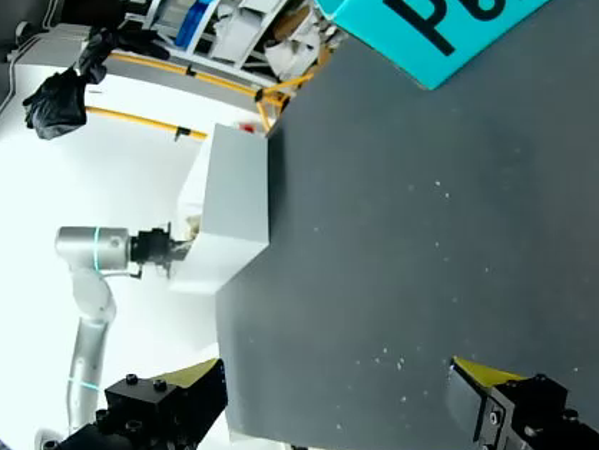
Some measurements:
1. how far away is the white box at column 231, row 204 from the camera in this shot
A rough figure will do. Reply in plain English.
It's about 595 millimeters away.
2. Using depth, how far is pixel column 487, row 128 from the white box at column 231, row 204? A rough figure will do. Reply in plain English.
Looks like 475 millimeters.
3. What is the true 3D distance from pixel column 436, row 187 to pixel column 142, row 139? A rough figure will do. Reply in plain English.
That's roughly 2084 millimeters.
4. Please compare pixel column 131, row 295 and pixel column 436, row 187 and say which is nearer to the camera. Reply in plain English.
I'd say pixel column 436, row 187.
